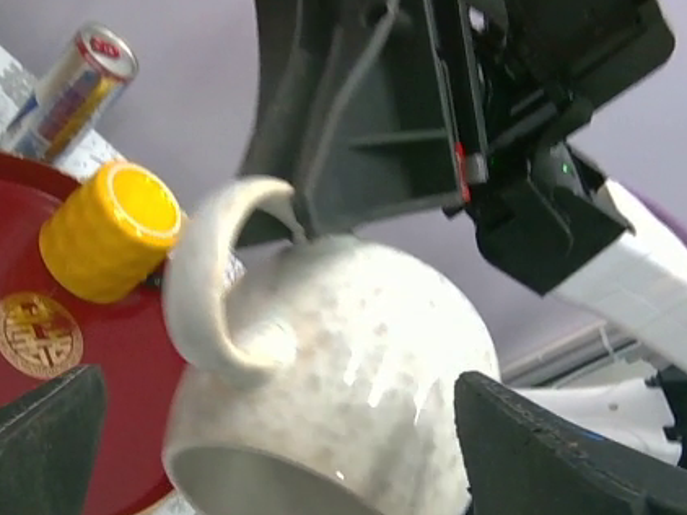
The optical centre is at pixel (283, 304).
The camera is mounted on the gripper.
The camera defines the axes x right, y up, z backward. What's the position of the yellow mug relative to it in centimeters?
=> [-12.5, 5.5, -46.8]
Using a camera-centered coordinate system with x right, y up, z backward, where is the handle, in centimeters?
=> [-1.9, 0.4, -14.2]
